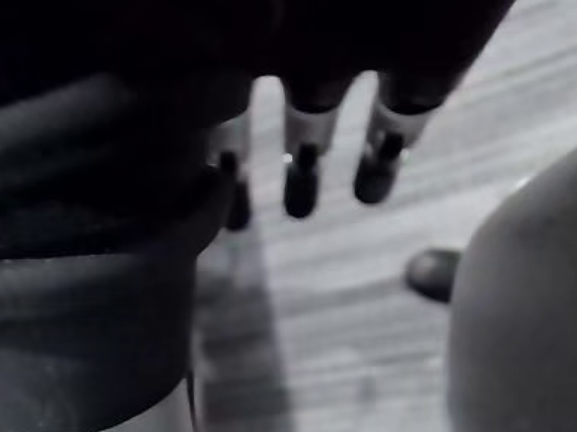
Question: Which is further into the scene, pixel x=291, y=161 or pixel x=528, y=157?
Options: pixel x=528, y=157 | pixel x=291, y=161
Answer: pixel x=528, y=157

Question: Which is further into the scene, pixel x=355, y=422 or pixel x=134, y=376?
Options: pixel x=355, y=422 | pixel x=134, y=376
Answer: pixel x=355, y=422

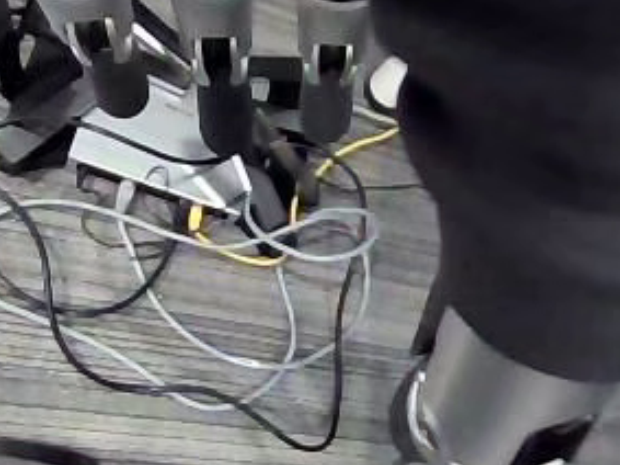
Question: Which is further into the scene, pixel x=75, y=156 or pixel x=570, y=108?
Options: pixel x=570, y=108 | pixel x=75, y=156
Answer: pixel x=75, y=156

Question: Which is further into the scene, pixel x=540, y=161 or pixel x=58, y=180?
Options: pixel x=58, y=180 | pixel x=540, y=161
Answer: pixel x=58, y=180

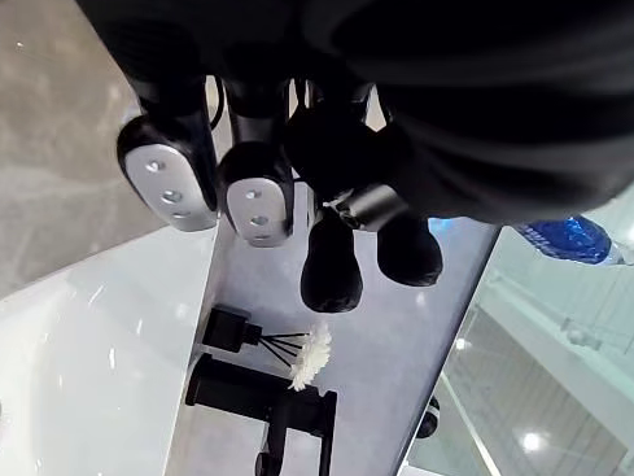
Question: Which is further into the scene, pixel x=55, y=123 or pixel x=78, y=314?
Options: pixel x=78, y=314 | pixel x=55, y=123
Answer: pixel x=78, y=314

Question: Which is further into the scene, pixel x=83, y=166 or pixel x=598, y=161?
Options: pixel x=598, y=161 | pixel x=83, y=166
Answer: pixel x=83, y=166

